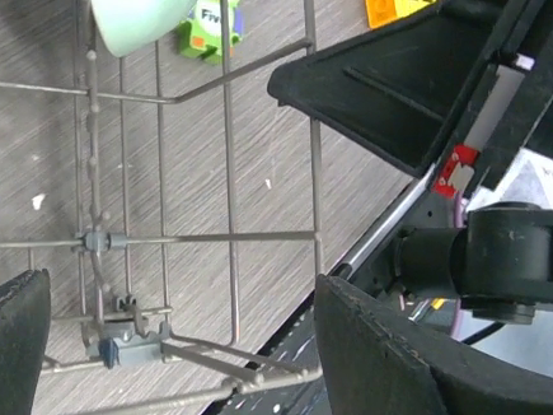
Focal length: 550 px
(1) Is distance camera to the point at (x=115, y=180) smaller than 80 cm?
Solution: Yes
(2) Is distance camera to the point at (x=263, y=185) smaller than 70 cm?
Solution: Yes
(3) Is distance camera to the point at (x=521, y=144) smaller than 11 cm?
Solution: No
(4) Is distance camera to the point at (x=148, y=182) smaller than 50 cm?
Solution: Yes
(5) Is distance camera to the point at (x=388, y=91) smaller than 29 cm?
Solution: Yes
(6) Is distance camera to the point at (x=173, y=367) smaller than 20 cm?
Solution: No
